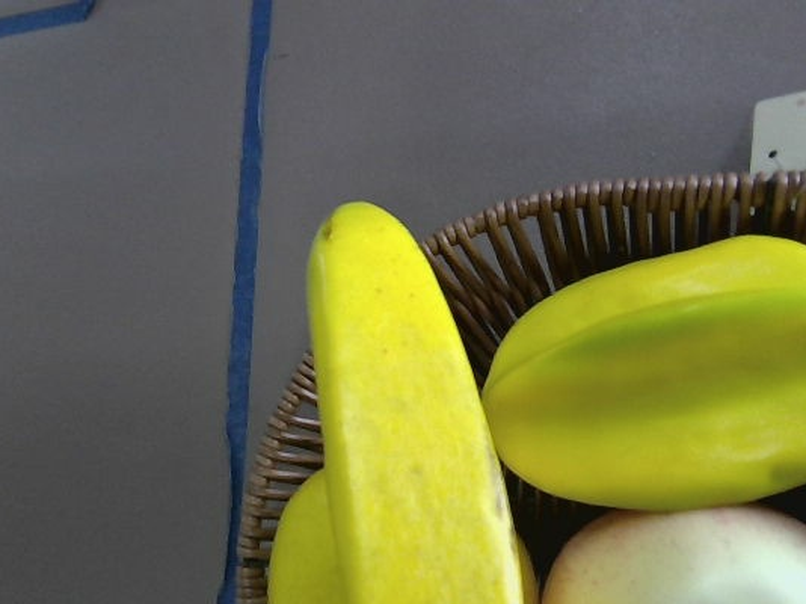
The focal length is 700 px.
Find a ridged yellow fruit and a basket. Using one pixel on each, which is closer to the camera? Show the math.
Ridged yellow fruit: at (415, 486), depth ~ 11.8 cm
Basket: at (500, 260), depth ~ 21.6 cm
Compare the depths: 11.8 < 21.6
Answer: ridged yellow fruit
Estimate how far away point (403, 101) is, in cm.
27.1
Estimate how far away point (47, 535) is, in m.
0.302
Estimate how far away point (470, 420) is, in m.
0.124
